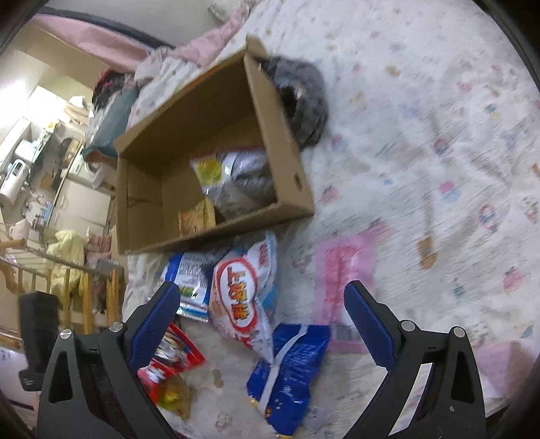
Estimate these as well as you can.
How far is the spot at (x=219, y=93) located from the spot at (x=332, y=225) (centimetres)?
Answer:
~21.1 cm
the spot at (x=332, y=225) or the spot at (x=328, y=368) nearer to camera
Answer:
the spot at (x=328, y=368)
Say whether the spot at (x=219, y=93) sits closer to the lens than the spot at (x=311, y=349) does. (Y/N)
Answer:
N
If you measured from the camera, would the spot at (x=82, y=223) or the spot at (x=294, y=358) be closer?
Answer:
the spot at (x=294, y=358)
